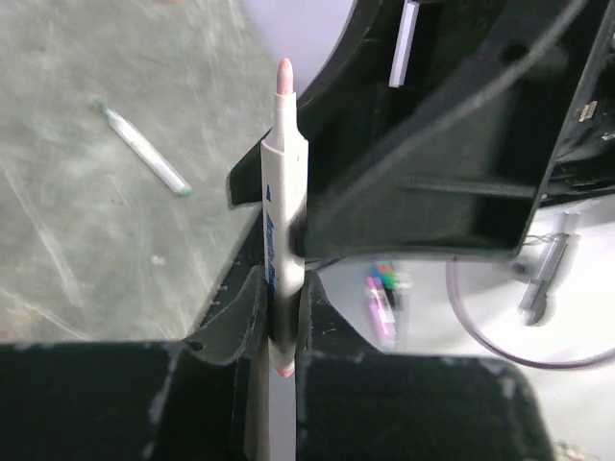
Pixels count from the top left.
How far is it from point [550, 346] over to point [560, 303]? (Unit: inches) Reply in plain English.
That's roughly 9.0 inches.
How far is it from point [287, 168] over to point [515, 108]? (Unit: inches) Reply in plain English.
That's roughly 3.0 inches.
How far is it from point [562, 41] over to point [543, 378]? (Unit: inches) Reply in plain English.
That's roughly 61.6 inches.
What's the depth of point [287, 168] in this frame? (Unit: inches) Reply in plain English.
Approximately 3.8 inches.
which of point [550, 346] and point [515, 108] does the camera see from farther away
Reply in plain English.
Point [550, 346] is the more distant one.
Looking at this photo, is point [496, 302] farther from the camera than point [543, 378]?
nope
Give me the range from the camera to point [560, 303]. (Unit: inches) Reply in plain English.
Looks like 41.0 inches.
